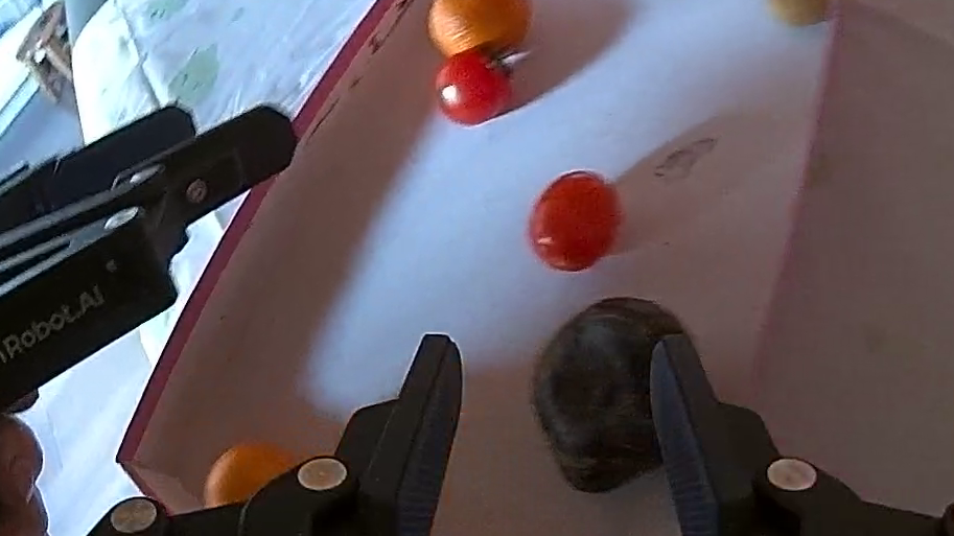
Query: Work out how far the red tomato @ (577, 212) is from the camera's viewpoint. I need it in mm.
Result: The range from the camera to the red tomato @ (577, 212) is 187mm.
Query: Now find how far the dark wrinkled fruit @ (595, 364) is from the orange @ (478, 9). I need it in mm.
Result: The actual distance between the orange @ (478, 9) and the dark wrinkled fruit @ (595, 364) is close to 142mm.
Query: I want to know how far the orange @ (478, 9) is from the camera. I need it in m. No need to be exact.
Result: The orange @ (478, 9) lies at roughly 0.23m from the camera.
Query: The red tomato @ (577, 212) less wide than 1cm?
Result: no
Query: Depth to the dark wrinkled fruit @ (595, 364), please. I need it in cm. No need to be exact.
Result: Measured from the camera, the dark wrinkled fruit @ (595, 364) is 15cm away.
